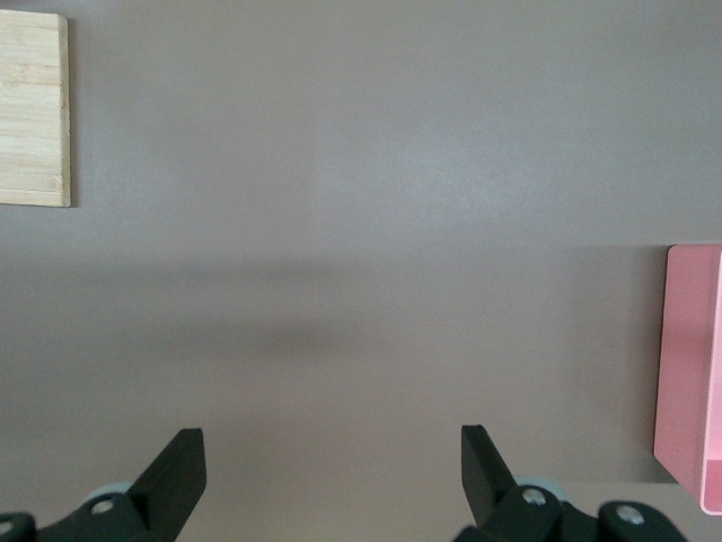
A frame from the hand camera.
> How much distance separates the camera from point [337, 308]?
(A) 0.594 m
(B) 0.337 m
A
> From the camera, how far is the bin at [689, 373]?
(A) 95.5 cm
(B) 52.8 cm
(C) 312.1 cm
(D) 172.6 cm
B
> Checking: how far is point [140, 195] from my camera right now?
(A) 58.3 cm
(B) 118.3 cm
A
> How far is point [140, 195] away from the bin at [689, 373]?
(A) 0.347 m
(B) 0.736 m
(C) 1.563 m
B
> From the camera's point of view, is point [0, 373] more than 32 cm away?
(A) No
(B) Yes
B
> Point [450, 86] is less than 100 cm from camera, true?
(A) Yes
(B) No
A
